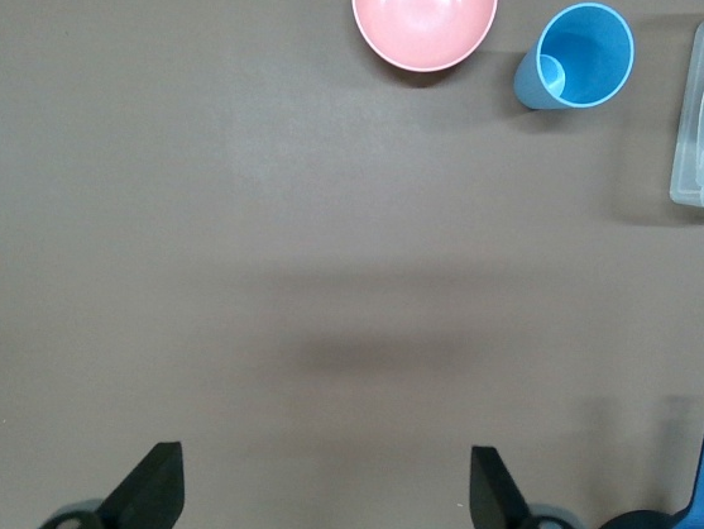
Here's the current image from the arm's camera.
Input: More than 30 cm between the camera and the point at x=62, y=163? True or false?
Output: true
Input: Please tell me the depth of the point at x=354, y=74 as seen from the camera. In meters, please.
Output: It's about 0.520 m away.
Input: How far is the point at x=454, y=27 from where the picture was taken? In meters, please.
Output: Looks like 0.496 m.
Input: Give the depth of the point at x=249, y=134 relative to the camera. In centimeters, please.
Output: 53.0 cm.
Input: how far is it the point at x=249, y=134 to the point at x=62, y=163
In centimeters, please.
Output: The distance is about 20.6 cm.
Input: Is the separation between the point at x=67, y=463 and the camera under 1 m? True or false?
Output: true
